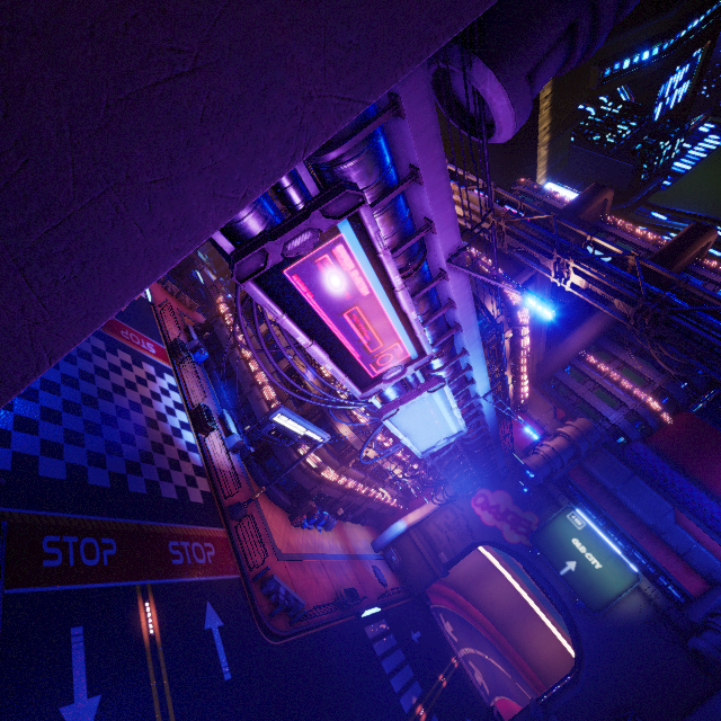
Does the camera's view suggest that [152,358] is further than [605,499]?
No

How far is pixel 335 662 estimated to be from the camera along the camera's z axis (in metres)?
19.9

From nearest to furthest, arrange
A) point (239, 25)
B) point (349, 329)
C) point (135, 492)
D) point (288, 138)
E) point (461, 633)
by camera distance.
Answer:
point (239, 25) < point (288, 138) < point (349, 329) < point (135, 492) < point (461, 633)

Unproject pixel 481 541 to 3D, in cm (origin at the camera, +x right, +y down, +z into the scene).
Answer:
(1278, 1908, 3803)

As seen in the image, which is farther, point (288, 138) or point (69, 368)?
point (69, 368)

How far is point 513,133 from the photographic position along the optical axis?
320 inches

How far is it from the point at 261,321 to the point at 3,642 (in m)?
26.9

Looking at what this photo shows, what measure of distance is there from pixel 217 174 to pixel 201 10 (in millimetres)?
1588

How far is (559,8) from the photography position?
6.72 m

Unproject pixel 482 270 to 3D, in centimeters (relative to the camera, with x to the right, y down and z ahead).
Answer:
(884, -648, 2608)

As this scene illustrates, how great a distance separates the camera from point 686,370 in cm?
4578

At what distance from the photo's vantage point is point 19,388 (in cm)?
527

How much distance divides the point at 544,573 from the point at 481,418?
21819mm

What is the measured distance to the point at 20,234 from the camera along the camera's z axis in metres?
4.17

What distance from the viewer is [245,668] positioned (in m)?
14.8

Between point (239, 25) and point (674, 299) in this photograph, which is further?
point (674, 299)

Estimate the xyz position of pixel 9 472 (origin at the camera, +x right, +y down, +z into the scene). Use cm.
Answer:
(-1194, 381, 1227)

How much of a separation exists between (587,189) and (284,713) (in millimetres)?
69632

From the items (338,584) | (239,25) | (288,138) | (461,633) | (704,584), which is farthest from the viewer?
(461,633)

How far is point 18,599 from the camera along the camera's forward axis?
1011cm

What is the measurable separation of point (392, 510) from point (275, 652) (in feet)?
89.9

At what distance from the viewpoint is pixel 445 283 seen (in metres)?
11.4

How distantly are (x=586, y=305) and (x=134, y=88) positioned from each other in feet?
157
